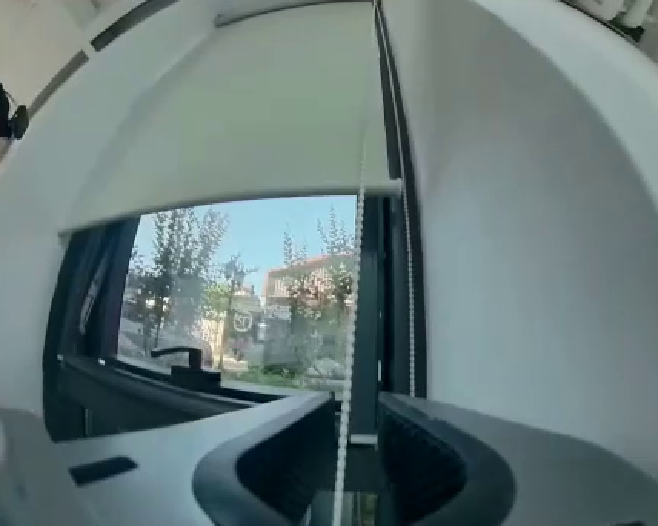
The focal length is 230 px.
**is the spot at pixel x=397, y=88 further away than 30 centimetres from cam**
yes

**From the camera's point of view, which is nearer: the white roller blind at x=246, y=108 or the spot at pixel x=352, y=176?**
the spot at pixel x=352, y=176

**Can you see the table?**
no

